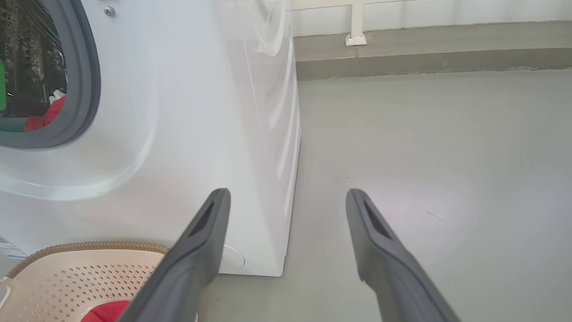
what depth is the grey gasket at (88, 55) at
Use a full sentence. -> Relative to the camera, the grey gasket at (88, 55) sits at a depth of 0.271 m.
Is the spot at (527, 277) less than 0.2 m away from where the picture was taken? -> No.
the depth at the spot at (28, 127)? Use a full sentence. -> In camera coordinates, the spot at (28, 127) has a depth of 0.351 m.
